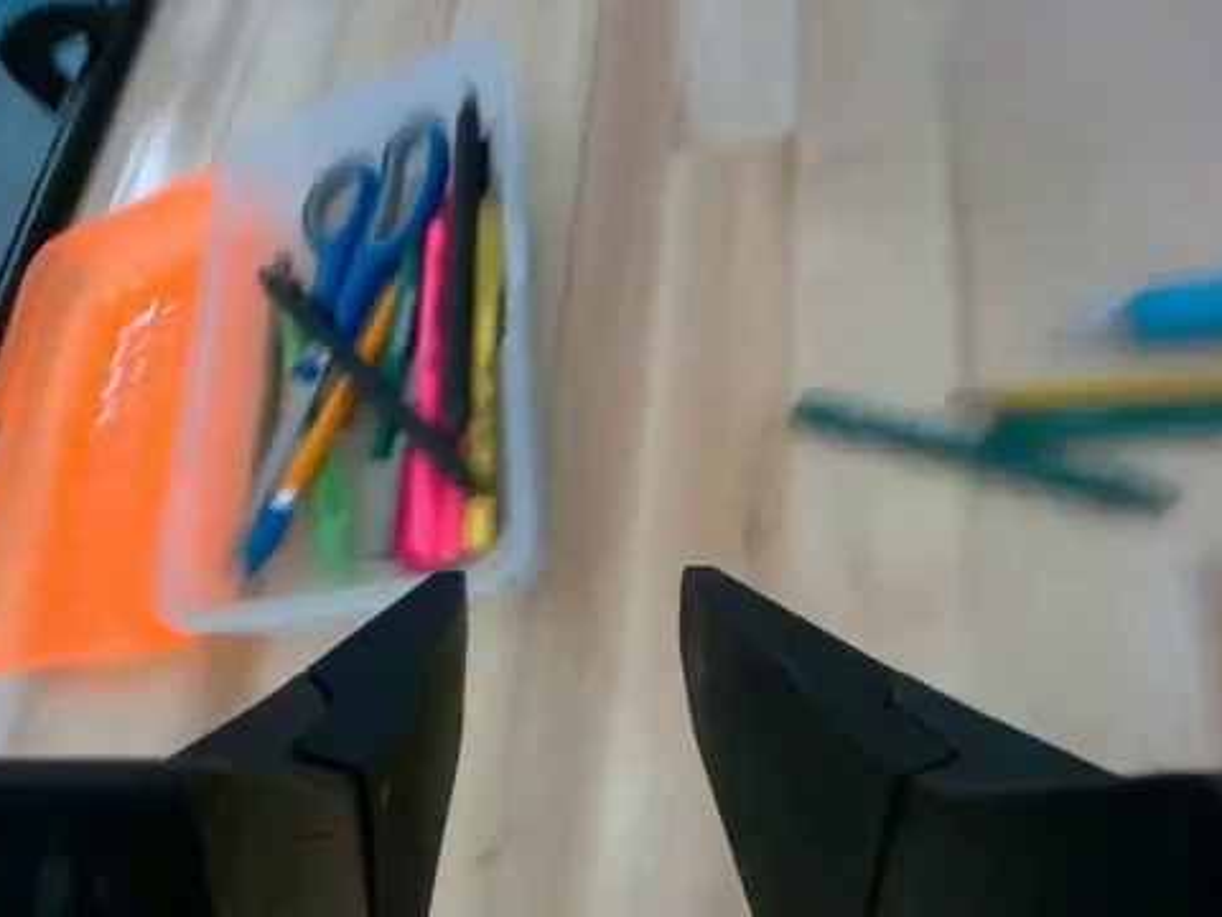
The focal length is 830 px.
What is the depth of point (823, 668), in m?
0.075
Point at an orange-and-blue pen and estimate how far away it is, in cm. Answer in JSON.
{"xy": [306, 459], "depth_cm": 28.7}
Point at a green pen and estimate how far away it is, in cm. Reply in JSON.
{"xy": [973, 444], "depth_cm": 21.2}
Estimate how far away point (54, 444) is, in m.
0.387
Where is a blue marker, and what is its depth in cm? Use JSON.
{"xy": [1218, 304], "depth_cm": 19.2}
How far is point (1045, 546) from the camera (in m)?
0.199
